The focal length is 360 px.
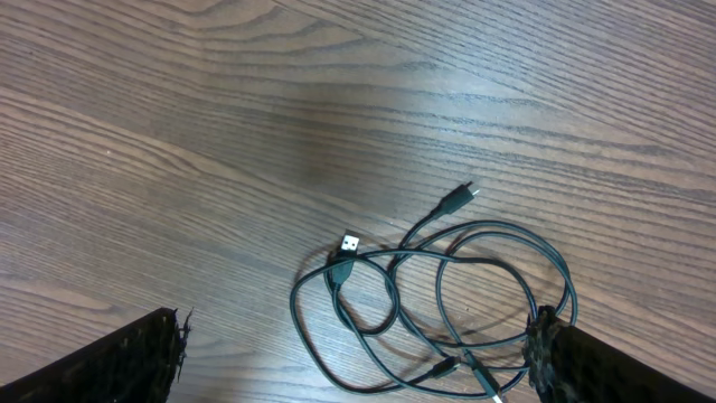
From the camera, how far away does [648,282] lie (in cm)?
29.5

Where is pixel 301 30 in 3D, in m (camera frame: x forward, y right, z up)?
(0.256, -0.041, 0.121)

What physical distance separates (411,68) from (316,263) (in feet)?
0.558

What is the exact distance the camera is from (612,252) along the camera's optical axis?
290 mm

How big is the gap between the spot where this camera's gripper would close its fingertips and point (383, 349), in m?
0.250

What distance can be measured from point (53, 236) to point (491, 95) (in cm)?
37.8

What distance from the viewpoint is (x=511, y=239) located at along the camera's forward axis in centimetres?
29.1

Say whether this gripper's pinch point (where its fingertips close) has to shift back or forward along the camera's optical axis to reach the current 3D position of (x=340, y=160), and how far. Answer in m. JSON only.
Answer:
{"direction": "forward", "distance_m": 0.185}

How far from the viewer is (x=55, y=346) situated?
342mm

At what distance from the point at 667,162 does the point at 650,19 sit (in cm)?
10.3

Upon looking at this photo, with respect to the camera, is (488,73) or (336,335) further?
(336,335)

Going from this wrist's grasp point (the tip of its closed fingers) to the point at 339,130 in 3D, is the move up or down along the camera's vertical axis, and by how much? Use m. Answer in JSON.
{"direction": "up", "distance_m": 0.088}

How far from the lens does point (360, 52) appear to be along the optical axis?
258mm

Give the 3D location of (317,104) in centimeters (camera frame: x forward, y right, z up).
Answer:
(27.0, -3.1, 7.2)

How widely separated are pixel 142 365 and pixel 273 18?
9.49 inches

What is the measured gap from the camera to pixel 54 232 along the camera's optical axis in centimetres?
30.9

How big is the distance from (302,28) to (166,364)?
9.17 inches

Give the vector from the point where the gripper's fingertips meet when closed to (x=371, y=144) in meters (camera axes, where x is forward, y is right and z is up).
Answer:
(0.181, 0.011, 0.077)

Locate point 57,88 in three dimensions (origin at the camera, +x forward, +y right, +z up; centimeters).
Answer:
(27.5, -23.1, 8.7)

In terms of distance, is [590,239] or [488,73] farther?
[590,239]

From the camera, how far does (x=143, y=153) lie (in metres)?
0.286

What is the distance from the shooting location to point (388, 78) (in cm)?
26.3

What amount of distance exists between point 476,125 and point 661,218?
0.165 metres

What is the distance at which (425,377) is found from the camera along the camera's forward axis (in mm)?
311
